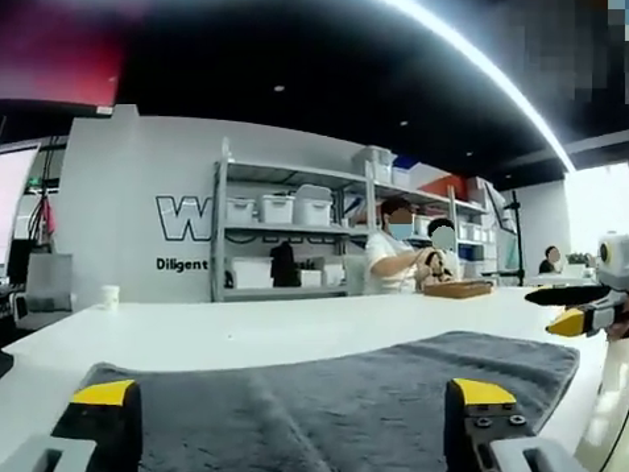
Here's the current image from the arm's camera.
Input: I'd like the distance from the camera to the surface at <170, 281>.
Output: Looks like 280.7 cm.
Input: i need the depth for the grey towel at <338, 434>
Output: Maybe 19.9 cm.
Input: Camera distance of the paper cup at <110, 297>?
Output: About 75.0 cm.
Input: The surface at <139, 156> closer than 100 cm to the lens?
Output: no
Input: Estimate the distance between the camera and the surface at <267, 452>.
Output: 16.8 cm or so.
